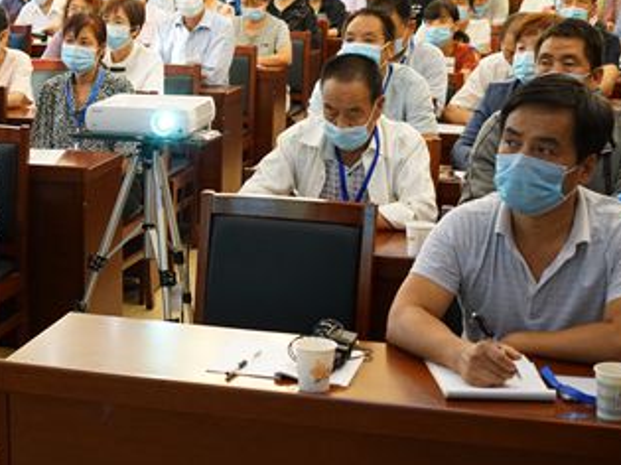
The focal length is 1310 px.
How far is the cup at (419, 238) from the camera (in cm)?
326.2
